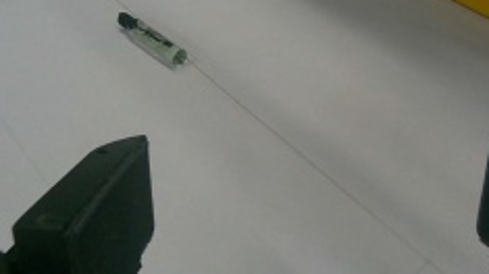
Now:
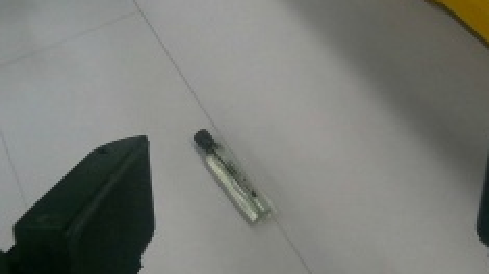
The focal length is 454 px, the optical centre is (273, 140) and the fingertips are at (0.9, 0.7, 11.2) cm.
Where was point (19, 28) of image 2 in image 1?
out of view
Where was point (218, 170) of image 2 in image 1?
[140, 36]
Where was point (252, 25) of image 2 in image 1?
out of view
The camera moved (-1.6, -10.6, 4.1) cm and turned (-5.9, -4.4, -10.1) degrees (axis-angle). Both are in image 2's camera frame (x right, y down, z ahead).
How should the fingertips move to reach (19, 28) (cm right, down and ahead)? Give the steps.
Same point in image 1: out of view, so can't triangulate
Estimated depth ≈ 25.7 cm
Right of the camera = (x − centre x) × depth / focal length = (19 − 273) × 25.7 / 454 = -14.4 cm
Down from the camera = (y − centre y) × depth / focal length = (28 − 140) × 25.7 / 454 = -6.3 cm
Offset = (right, down, depth) − fingertips = (-14.4, -6.3, 25.7) − (0.9, 0.7, 11.2) = (-15.3, -7.0, 14.5) cm
Between the fingers? no
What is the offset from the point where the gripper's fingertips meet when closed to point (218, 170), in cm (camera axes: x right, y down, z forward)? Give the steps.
Same point in image 1: (140, 36)
Lens distortion: small
With the camera's turn undone = (140, 36) rotated by (5.9, 4.4, 10.1) degrees = (198, -31)
Shift in y = -31 − 170 = -201 px
Pixels from centre = -31 − 140 = -171 px
Depth = (focal length × move down − pixels from centre × move ahead) / shift = (454 × (-10.6) − (-171) × 4.1) / (-201) = (-4812.4 − (-701.1)) / (-201) = -4111.3 / (-201) = 20.5 cm
Right of the camera = (x − centre x) × depth / focal length = (218 − 273) × 20.5 / 454 = -2.5 cm
Down from the camera = (y − centre y) × depth / focal length = (170 − 140) × 20.5 / 454 = 1.4 cm
Offset = (right, down, depth) − fingertips = (-2.5, 1.4, 20.5) − (0.9, 0.7, 11.2) = (-3.4, 0.7, 9.3) cm
Between the fingers? no
